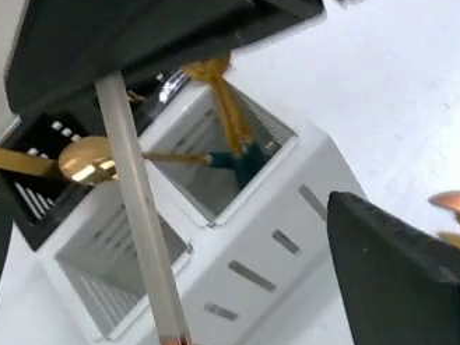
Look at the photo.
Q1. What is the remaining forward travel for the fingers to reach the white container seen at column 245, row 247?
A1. Approx. 7.6 cm.

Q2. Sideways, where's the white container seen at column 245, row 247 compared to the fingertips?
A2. Roughly 4.2 cm right.

